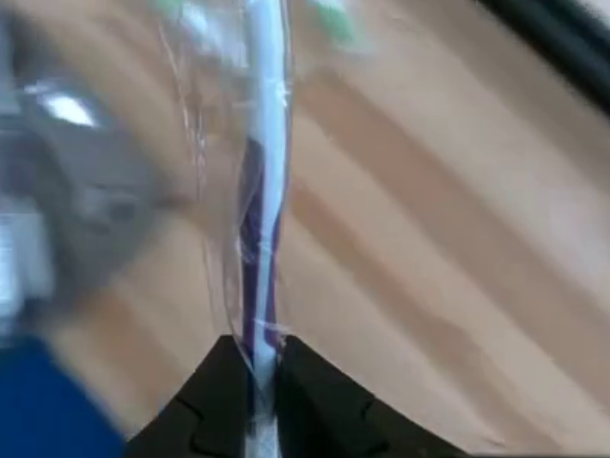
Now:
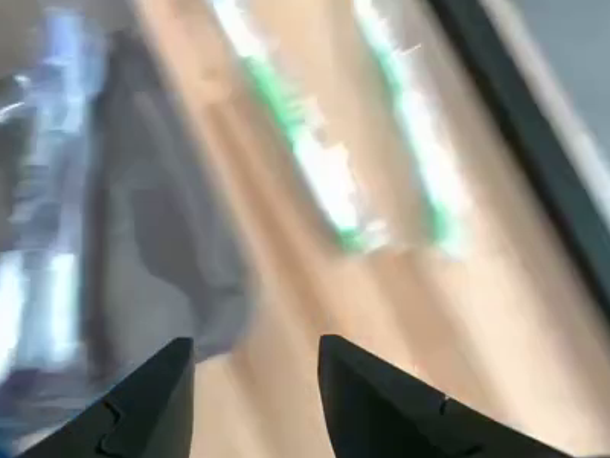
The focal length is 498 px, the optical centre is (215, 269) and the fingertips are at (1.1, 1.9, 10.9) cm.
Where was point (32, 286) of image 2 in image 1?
[10, 238]
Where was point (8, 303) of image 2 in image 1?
out of view
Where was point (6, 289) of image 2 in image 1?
out of view
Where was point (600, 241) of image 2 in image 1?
out of view
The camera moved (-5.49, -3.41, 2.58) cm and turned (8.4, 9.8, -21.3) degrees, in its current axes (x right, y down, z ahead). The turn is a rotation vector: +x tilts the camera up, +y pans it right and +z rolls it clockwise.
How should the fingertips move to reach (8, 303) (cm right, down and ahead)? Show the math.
In image 1: out of view, so can't triangulate
Estimated depth ≈ 22.0 cm
Right of the camera = (x - centre x) × depth / focal length = (8 - 215) × 22.0 / 498 = -9.1 cm
Down from the camera = (y - centre y) × depth / focal length = (303 - 269) × 22.0 / 498 = 1.5 cm
From the fingertips = (right, down, depth) - fingertips = (-9.1, 1.5, 22.0) - (1.1, 1.9, 10.9) = (-10.2, -0.4, 11.1) cm
Would the fingertips close on that exact spot? no
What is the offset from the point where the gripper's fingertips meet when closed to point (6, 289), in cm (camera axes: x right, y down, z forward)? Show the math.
In image 1: out of view, so can't triangulate
Estimated depth ≈ 22.3 cm
Right of the camera = (x - centre x) × depth / focal length = (6 - 215) × 22.3 / 498 = -9.4 cm
Down from the camera = (y - centre y) × depth / focal length = (289 - 269) × 22.3 / 498 = 0.9 cm
From the fingertips = (right, down, depth) - fingertips = (-9.4, 0.9, 22.3) - (1.1, 1.9, 10.9) = (-10.5, -1.0, 11.4) cm
Would the fingertips close on that exact spot? no
